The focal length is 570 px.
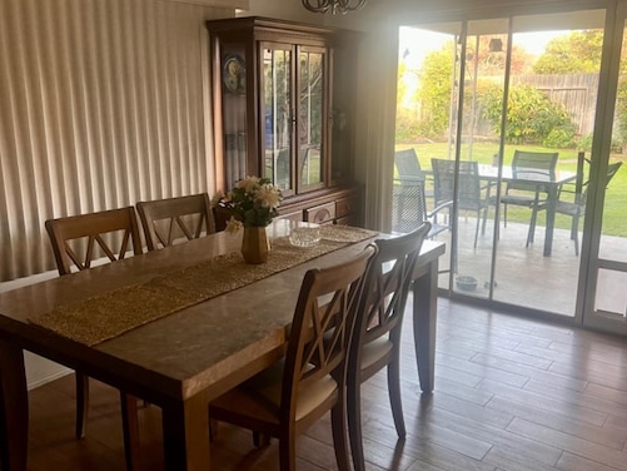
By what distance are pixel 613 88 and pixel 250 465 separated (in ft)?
9.65

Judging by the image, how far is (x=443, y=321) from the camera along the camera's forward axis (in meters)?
3.82

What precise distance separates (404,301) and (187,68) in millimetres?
1950

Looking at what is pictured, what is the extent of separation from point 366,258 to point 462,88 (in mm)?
2545

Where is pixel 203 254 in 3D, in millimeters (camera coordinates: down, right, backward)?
(88, -501, -2546)

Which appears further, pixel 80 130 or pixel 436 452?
pixel 80 130

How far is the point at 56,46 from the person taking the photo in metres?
2.68

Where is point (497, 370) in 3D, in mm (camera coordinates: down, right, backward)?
(729, 995, -3129)

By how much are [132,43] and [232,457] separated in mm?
2171

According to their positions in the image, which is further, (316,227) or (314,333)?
(316,227)

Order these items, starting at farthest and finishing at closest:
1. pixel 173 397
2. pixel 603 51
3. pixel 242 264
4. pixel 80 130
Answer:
pixel 603 51
pixel 80 130
pixel 242 264
pixel 173 397

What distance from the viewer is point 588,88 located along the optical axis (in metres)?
3.55

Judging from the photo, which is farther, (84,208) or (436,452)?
(84,208)

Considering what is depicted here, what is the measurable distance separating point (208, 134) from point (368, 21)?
5.10 ft

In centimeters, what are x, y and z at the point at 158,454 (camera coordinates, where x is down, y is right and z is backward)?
(91, -65, -234)

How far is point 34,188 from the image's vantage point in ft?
8.81

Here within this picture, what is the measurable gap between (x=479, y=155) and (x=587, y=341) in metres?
1.40

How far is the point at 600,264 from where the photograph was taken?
368cm

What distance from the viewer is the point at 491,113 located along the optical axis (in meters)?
3.92

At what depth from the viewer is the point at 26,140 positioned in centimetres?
262

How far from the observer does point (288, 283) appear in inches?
84.6

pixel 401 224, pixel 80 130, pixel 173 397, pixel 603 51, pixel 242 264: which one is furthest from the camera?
pixel 401 224

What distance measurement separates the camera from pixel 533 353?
335cm
